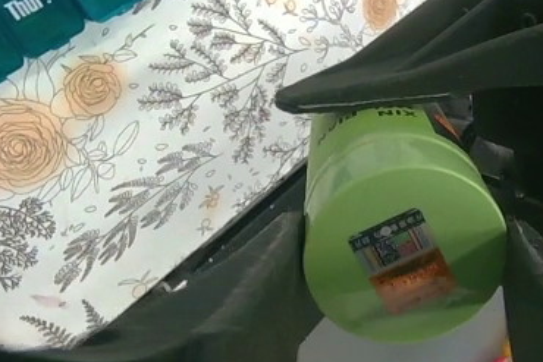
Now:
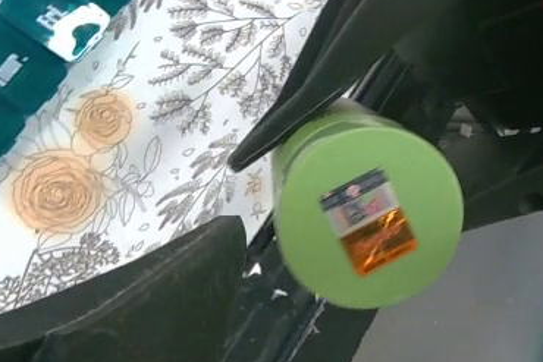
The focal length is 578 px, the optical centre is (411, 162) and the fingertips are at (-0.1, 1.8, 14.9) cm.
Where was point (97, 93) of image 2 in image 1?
[96, 59]
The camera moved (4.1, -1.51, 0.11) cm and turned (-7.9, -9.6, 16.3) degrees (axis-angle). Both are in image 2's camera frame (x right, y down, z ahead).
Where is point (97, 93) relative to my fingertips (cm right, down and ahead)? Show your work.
Same point in image 1: (96, 59)
Lens distortion: small
With the camera's turn undone = (96, 59) rotated by (7.9, 9.6, -16.3) degrees = (180, 62)
Disparity in x = 180 - 97 = 83 px
Pixels from centre = 180 - 411 = -231 px
Depth = (focal length · move right - pixels from centre · move ahead) / disparity = (578 · 4.1 - (-231) · 0.11) / 83 = (2369.8 - (-25.41)) / 83 = 2395.21 / 83 = 28.9 cm
Right of the camera ≈ -15.9 cm
Down from the camera ≈ -3.5 cm
Offset = (right, down, depth) - fingertips = (-15.9, -3.5, 28.9) - (-0.1, 1.8, 14.9) = (-15.8, -5.3, 14.0) cm
Would closing now pinch that exact spot? no
